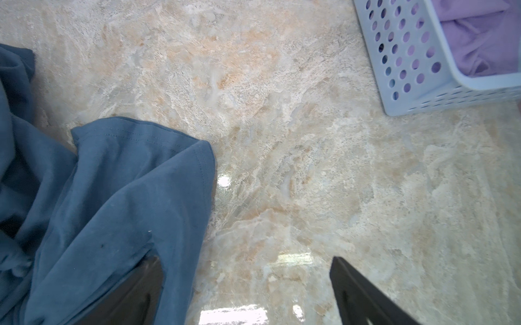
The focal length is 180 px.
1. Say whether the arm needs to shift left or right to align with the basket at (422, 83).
Right.
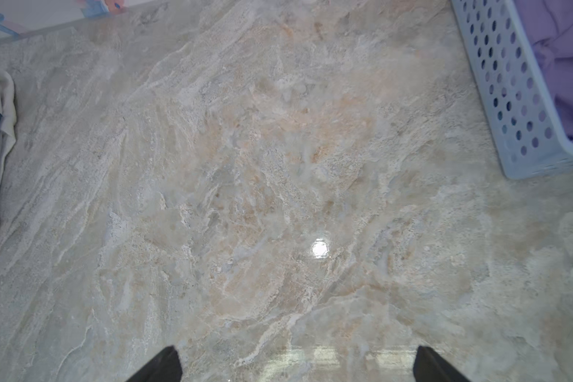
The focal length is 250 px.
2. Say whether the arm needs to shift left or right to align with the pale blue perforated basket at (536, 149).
Right.
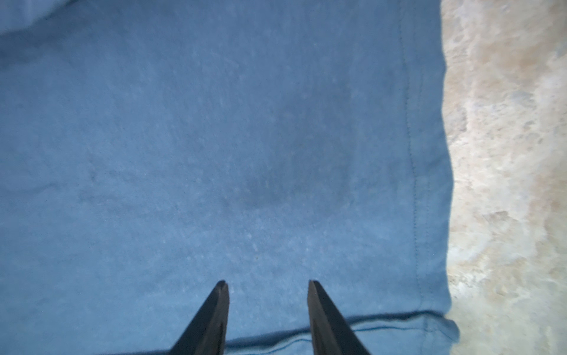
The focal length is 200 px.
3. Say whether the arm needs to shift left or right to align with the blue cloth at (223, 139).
Left.
